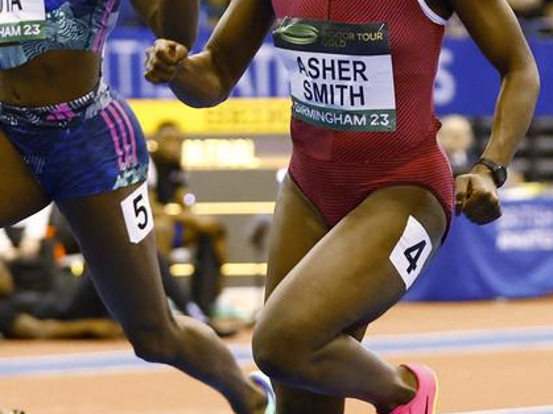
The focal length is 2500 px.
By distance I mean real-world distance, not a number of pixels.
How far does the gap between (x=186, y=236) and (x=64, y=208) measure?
39.9ft

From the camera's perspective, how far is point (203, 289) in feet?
65.8

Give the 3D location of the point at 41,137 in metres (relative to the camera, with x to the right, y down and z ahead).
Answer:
(-0.72, -0.21, 7.66)

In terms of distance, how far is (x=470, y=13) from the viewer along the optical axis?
632cm

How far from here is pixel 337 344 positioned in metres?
6.09

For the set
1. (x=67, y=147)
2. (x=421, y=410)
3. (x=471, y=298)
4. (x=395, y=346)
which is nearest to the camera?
(x=421, y=410)

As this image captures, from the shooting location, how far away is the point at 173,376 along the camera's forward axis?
642 inches

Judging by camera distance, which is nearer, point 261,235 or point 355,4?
point 355,4

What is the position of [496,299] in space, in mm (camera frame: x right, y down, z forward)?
(2166, 917, 24875)

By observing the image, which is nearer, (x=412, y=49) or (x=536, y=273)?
(x=412, y=49)

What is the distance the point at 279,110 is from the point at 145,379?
669 centimetres

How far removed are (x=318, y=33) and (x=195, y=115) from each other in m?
15.8

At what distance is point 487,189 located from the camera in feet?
19.2

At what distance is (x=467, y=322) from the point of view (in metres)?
21.7

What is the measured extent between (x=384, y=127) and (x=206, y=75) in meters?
0.49

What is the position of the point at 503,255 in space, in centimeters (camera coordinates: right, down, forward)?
(223, 47, 2485)

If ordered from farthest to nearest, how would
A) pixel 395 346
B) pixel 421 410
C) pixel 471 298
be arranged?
pixel 471 298 > pixel 395 346 > pixel 421 410

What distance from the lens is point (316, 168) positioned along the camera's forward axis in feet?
21.1

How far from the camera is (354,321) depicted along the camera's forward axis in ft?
20.2

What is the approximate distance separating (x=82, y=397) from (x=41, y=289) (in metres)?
5.07

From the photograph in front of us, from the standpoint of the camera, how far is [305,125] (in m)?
6.46

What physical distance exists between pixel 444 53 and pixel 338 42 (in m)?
20.6

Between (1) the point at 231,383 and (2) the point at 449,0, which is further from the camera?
(1) the point at 231,383
